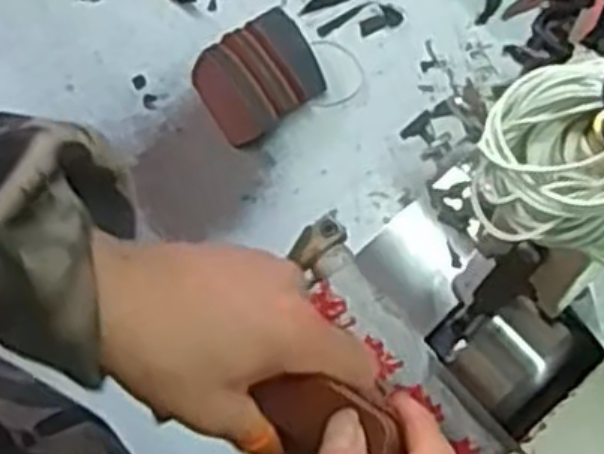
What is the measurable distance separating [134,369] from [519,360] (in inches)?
7.53

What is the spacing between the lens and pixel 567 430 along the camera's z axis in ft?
1.536

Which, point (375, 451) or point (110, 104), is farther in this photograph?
point (110, 104)

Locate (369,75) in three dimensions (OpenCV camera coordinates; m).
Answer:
(0.045, -0.102, 0.684)

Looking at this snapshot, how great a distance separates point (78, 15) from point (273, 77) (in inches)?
5.72

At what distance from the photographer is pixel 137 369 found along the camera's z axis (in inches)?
15.29

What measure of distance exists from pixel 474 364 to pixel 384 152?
216 mm

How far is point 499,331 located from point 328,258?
0.091 m

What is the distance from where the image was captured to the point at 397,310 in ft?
1.619

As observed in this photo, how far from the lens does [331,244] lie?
1.687 feet

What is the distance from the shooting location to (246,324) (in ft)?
1.304

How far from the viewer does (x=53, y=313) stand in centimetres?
36.0

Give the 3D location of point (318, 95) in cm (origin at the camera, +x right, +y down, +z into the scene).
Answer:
(1.1, -8.7, 67.3)

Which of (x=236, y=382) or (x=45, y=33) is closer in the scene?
(x=236, y=382)

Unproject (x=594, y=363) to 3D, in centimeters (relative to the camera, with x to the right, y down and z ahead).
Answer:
(13.7, 6.4, 47.7)

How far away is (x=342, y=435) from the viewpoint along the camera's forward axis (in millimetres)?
399

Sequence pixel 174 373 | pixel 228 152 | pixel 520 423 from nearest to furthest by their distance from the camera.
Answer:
1. pixel 174 373
2. pixel 520 423
3. pixel 228 152

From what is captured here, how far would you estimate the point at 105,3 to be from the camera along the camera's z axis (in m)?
0.705

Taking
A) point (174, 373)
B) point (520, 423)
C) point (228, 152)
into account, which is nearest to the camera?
point (174, 373)

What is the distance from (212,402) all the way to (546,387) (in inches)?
6.60

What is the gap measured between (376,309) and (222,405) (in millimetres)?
118

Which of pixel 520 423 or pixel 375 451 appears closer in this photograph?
pixel 375 451

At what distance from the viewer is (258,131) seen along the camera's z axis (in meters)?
0.670
